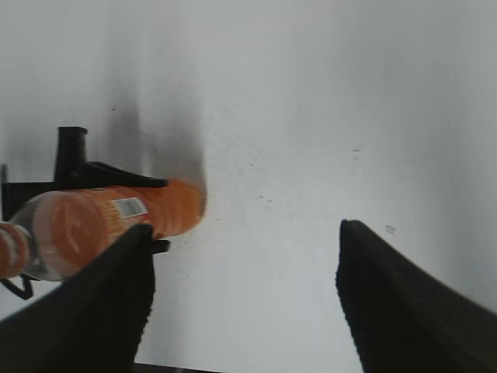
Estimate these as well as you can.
**Question:** To make the cap at pixel (6, 250) bump the bottle at pixel (109, 218) by a sideways shove, should the shove go rightward or leftward, as the camera sees it?
**Answer:** rightward

**Question:** Which is horizontally closer to the right edge of the image, the bottle at pixel (109, 218) or the cap at pixel (6, 250)?
**Answer:** the bottle

